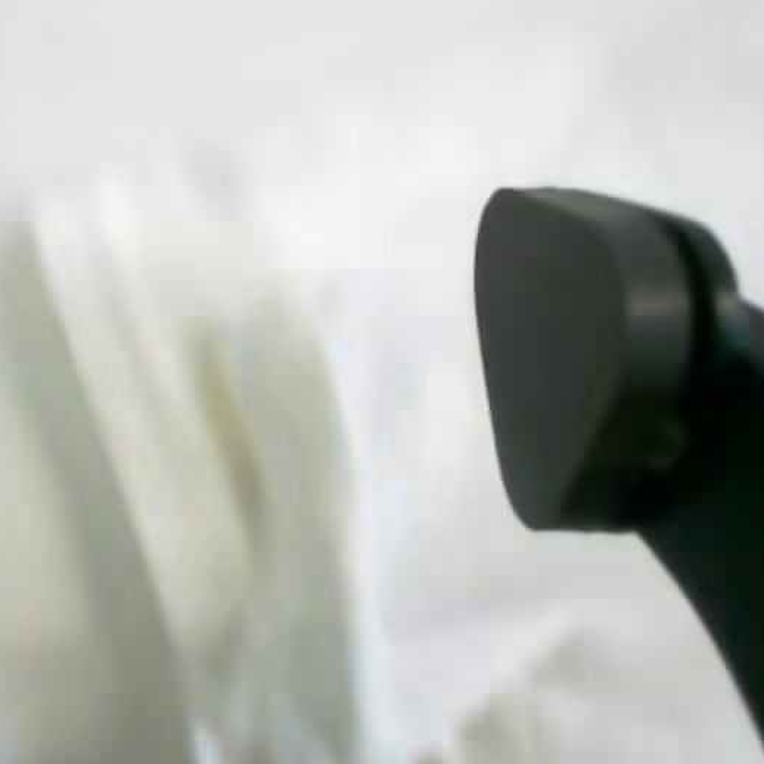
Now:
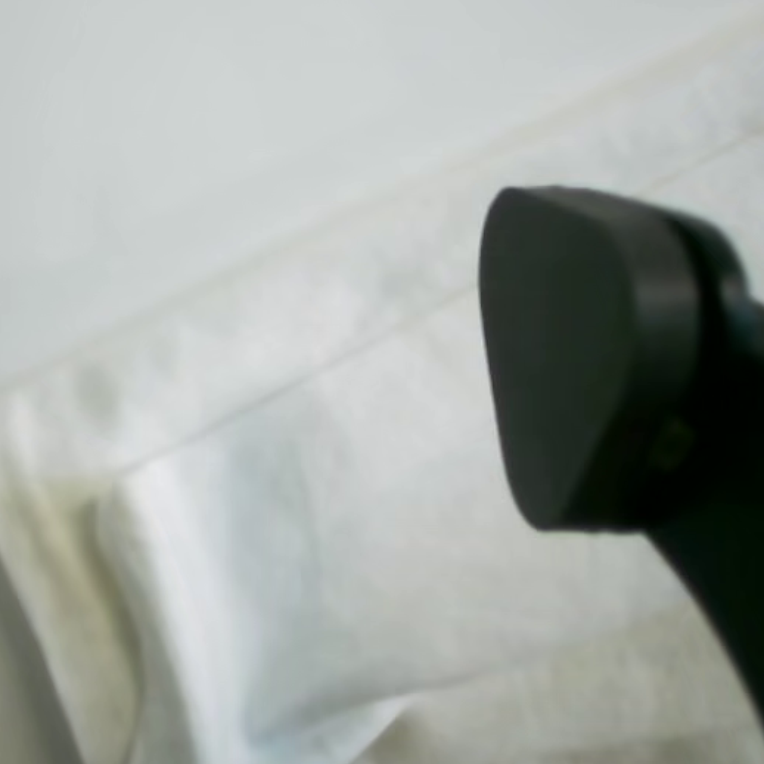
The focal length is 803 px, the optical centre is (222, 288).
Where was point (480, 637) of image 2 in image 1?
hidden
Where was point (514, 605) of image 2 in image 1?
hidden
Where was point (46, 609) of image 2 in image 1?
[120, 441]
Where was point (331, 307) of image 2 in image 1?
[516, 111]
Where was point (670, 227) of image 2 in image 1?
on the gripper
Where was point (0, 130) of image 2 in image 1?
out of view
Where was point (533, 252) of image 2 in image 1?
on the gripper
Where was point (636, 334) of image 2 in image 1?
on the gripper
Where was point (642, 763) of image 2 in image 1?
out of view
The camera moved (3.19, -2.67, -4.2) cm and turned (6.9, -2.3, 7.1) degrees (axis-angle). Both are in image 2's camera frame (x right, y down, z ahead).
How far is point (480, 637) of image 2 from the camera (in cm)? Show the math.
Match in image 1: hidden, so can't triangulate
Estimated depth ~ 16.6 cm
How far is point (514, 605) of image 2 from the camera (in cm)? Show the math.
Match in image 1: hidden, so can't triangulate
Estimated depth ~ 16.6 cm
